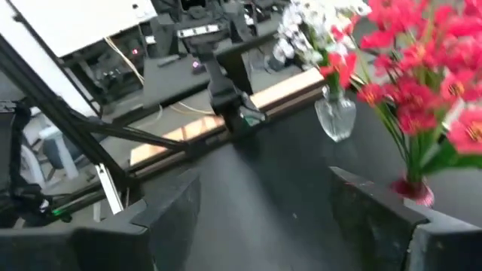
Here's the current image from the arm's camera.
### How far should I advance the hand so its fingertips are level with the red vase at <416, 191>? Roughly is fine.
0.19 meters

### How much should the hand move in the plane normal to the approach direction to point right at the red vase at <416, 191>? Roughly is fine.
Right 0.22 meters / down 0.13 meters

